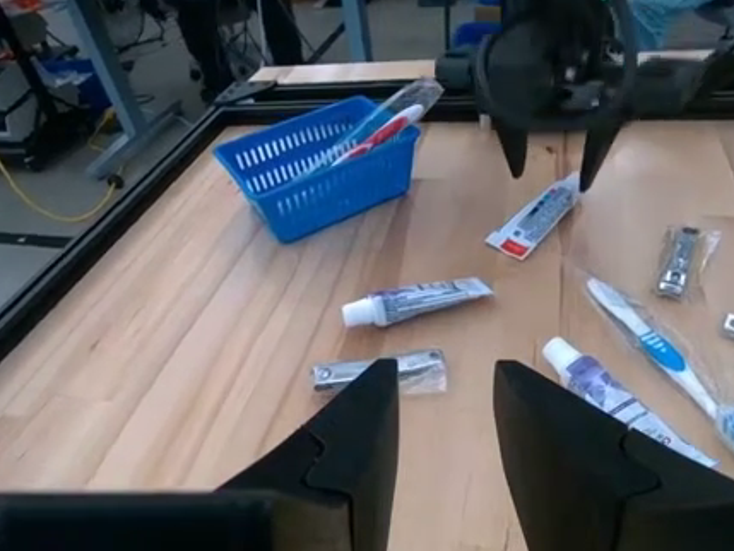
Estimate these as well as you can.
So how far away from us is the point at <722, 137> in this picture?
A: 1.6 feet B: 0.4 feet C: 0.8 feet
A

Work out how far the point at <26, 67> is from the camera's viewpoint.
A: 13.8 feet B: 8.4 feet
B

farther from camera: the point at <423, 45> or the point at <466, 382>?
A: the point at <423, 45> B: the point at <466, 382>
A

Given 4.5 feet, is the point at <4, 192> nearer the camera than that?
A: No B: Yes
A

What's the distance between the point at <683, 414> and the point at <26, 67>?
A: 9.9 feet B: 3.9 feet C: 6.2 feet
A

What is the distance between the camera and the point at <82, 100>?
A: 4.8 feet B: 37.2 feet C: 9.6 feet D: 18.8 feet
C

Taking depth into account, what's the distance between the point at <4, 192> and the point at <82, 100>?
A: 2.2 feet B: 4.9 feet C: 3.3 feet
A

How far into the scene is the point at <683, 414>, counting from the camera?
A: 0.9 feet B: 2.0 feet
A

